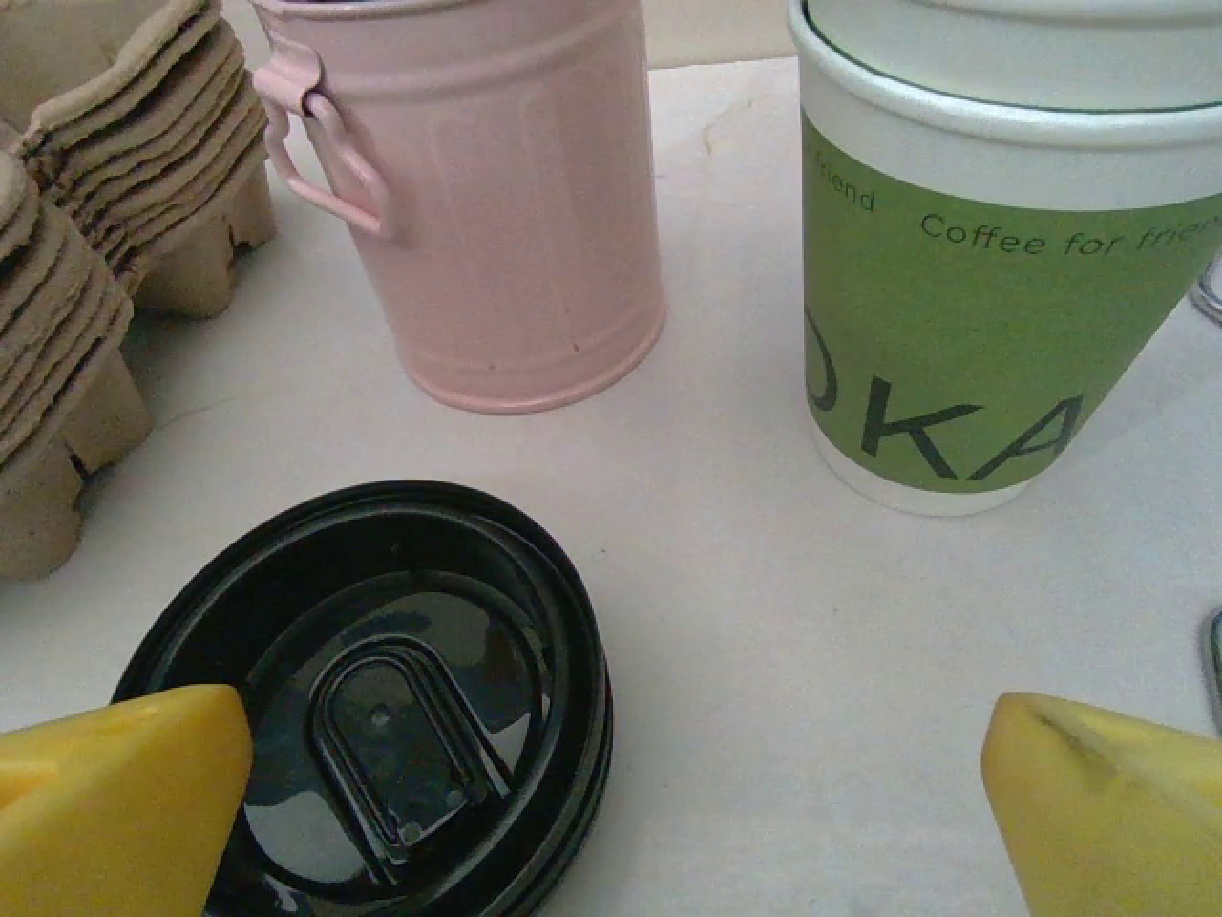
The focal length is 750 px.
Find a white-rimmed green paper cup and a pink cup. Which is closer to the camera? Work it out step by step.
White-rimmed green paper cup: pixel (1003, 249), depth: about 11.9 cm
Pink cup: pixel (478, 128), depth: about 15.9 cm
Compare the depths: 11.9 < 15.9
Closer to the camera: white-rimmed green paper cup
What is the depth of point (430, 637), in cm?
15.8
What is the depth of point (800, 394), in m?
0.220
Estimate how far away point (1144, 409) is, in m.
0.202
